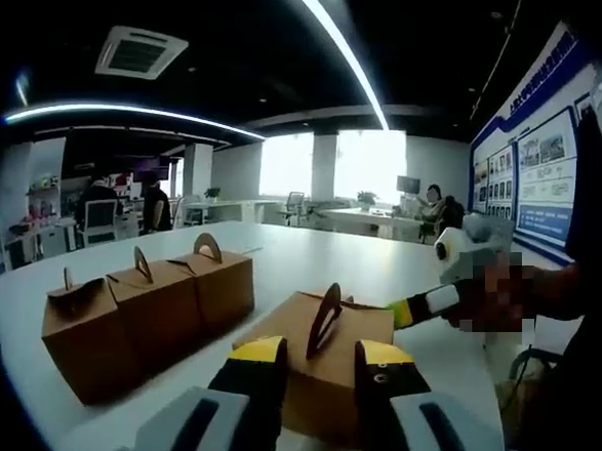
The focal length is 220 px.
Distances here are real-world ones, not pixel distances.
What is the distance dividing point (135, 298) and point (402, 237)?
2524 mm

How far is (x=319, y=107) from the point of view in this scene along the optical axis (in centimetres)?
371.4

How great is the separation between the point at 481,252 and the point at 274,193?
5.299 m

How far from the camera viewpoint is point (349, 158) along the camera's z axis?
4.502 meters

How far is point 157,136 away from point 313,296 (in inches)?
228.80

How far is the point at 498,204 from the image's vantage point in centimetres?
190.2

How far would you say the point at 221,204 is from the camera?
13.138ft

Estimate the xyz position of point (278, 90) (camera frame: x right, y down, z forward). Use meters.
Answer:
(-0.402, -2.217, 3.042)

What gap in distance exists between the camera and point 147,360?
15.3cm

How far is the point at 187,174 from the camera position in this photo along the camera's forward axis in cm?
533.5

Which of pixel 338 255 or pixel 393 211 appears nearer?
pixel 338 255

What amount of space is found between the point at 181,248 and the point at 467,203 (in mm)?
4704

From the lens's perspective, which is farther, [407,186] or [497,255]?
[407,186]

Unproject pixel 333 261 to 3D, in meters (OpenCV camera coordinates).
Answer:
(0.088, 0.098, 0.571)

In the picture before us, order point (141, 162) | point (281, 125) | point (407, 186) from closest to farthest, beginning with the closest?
point (141, 162) → point (407, 186) → point (281, 125)

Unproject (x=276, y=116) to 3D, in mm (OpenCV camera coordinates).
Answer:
(-551, -2336, 4189)

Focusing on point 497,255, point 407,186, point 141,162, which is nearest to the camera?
point 497,255

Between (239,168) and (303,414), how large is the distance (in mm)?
6083

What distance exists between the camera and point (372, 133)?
13.872 feet

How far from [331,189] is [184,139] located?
13.734 ft

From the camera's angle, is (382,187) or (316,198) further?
(316,198)

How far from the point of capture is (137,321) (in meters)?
0.153

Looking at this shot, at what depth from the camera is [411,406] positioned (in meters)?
0.044
